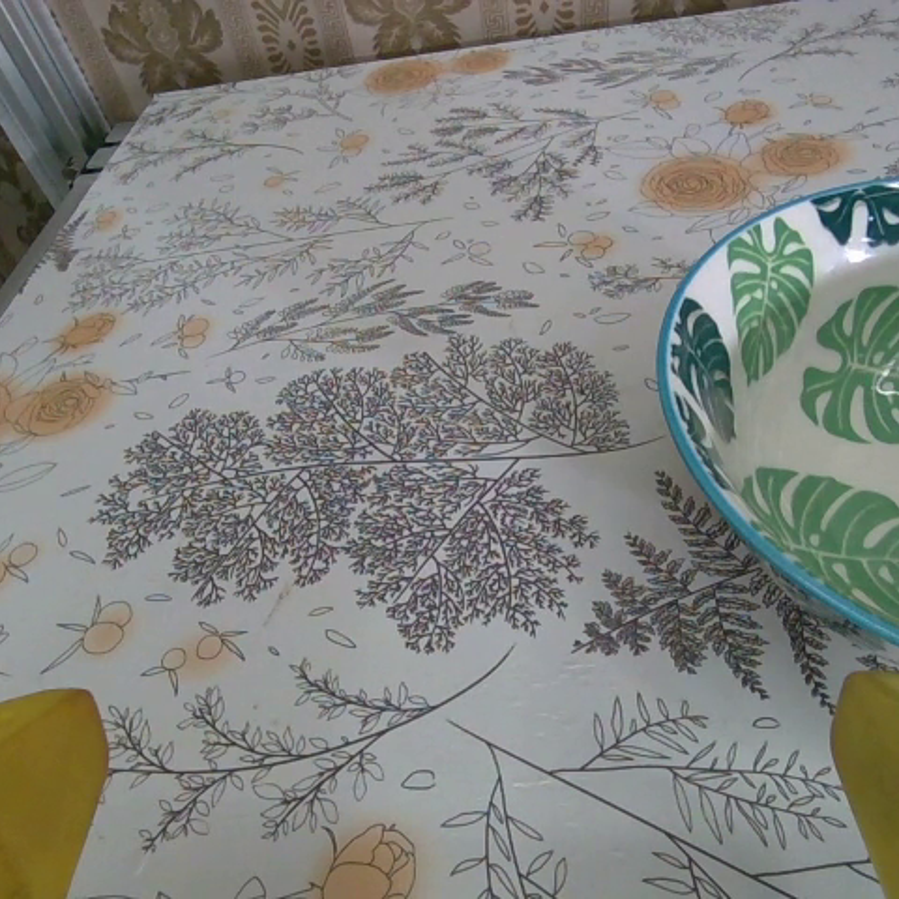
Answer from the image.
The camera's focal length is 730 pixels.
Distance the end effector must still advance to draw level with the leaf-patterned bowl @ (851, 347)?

That'd be 10.1 centimetres.

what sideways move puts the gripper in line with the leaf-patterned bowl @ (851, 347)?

It's 9.5 centimetres to the right.

